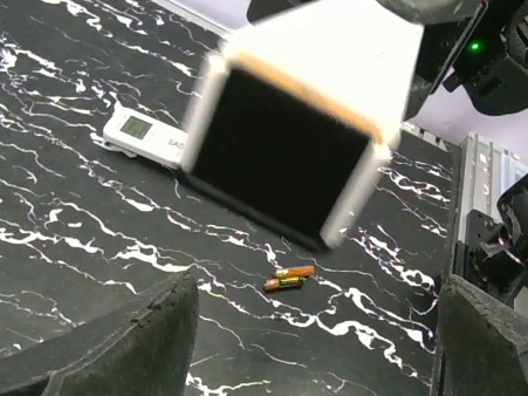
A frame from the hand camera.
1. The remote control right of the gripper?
No
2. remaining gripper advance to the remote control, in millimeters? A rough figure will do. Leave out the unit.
333
